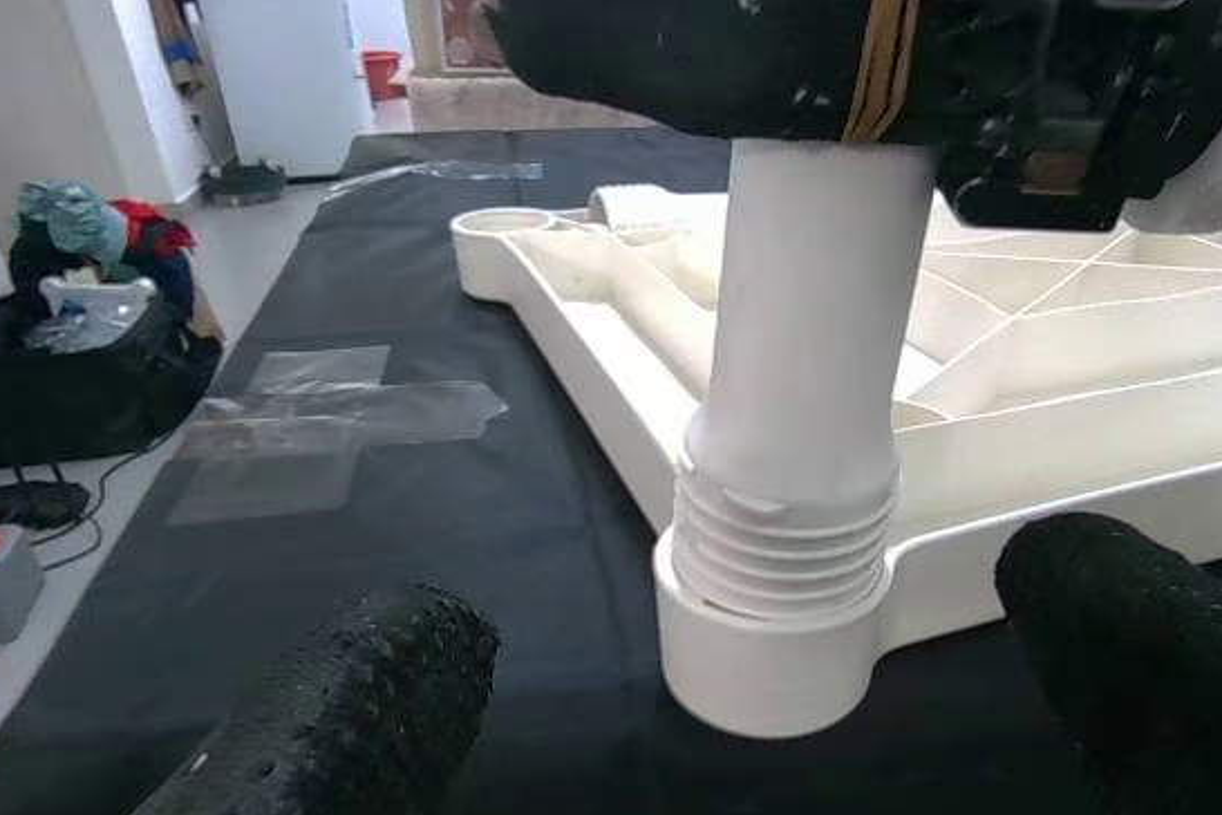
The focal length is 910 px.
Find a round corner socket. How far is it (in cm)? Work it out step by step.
Pixel: (759, 679)
Endpoints: (659, 623), (873, 663)
Apparent size = √((873 - 659)² + (663 - 623)²) = 218 px
Real size ≈ 5.6 cm
Distance = focal length · real size / apparent size = 910 · 5.6 / 218 = 23.4 cm
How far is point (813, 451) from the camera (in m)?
0.19
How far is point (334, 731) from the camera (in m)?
0.07
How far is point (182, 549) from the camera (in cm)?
33.3
